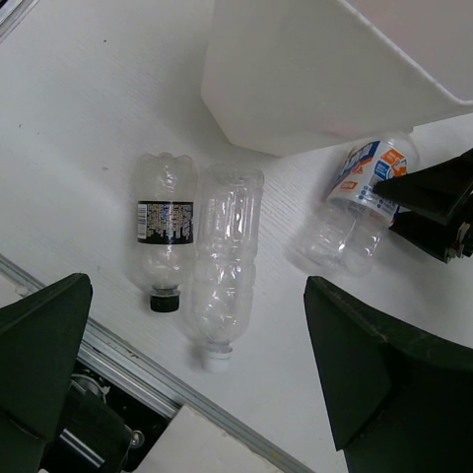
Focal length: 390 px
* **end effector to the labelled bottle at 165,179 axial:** 19.4 centimeters
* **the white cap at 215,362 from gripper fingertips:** 26.7 centimeters
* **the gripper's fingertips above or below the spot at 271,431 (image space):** above
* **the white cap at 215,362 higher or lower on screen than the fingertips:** lower
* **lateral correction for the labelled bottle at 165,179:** left
